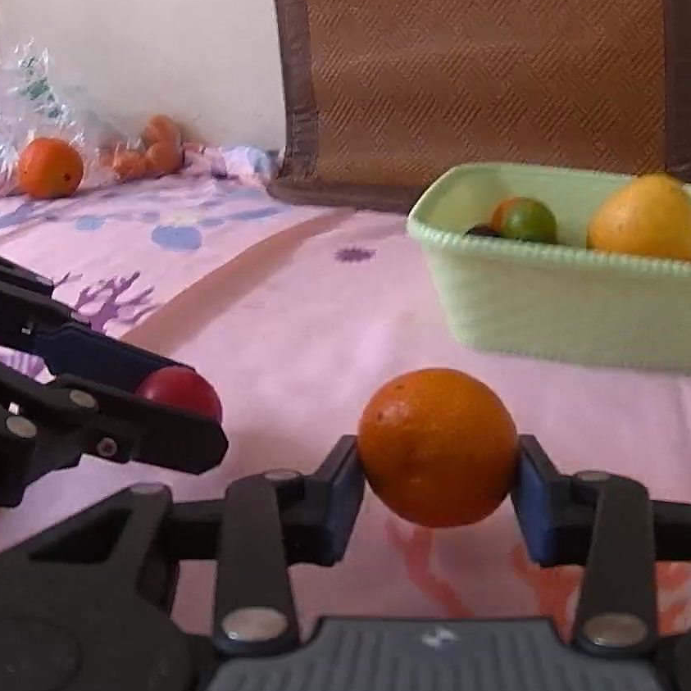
Any idea how wide the orange at x=438, y=447 is? Reply in plain English. -> I'd say 3.3 centimeters.
how far away is the orange at x=438, y=447 from the camera in this shot
Reply in plain English. -> Its depth is about 12.0 centimeters.
